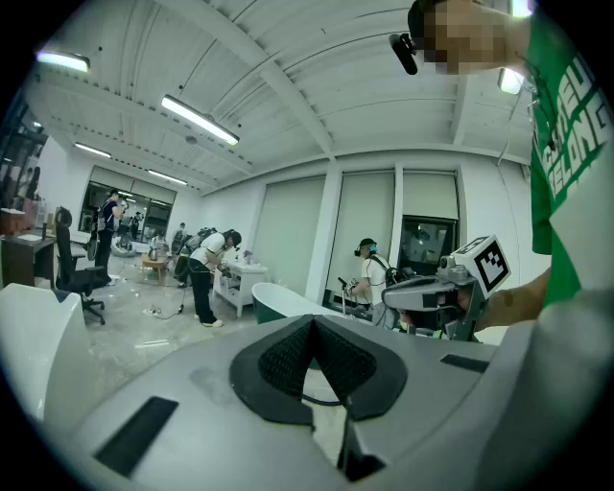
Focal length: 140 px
Comparing how far the spot at 295,183 and the spot at 200,273 are from the camera, the farther is the spot at 295,183.
From the viewpoint of this photo, the spot at 220,227 is 359 cm away.
The camera depth at the spot at 360,268 is 183 cm.
In this photo, of the spot at 432,281 and the spot at 214,161, the one closer to the camera is the spot at 432,281.
The z-distance from the camera to the spot at 255,184 is 304 cm.
Straight-line distance, the spot at 220,227 to the spot at 214,161: 171 cm.
The distance from the spot at 295,183 to the spot at 360,268 is 192 cm.
